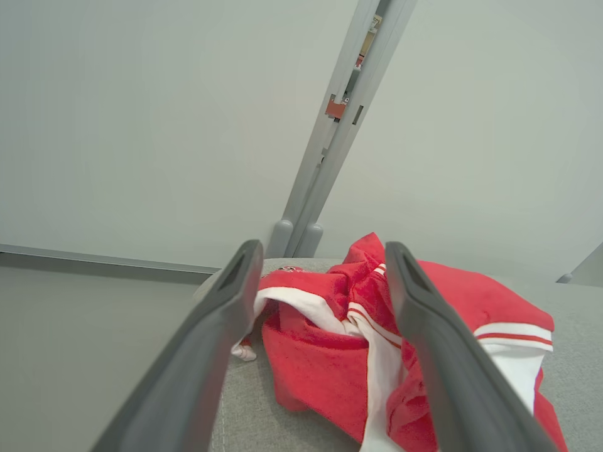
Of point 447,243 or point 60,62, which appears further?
point 447,243

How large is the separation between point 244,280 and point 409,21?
0.544 metres

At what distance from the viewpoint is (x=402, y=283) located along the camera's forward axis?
0.087 m

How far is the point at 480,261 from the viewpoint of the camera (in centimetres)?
85.5

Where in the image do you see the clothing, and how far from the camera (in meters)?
[339,358], 0.206 meters

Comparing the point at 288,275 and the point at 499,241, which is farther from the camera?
the point at 499,241

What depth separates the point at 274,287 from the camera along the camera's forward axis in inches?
9.11

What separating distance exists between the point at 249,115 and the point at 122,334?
1.531 ft

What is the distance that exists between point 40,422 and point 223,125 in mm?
521

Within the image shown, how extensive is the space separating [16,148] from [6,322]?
30.2cm

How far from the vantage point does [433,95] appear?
54.5 cm

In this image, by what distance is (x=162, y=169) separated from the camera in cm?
53.7

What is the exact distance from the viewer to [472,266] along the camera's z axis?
2.806 ft

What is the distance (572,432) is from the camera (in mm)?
268

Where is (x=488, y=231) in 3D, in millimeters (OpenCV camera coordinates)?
(494, 14, 783)

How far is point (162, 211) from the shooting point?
1.916 feet

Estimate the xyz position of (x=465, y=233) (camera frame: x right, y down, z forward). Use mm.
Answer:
(423, 21, 773)
